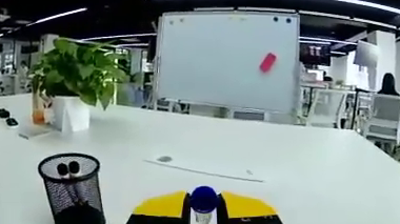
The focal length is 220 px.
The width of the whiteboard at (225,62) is 59.9 cm.
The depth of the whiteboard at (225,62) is 132.9 cm.
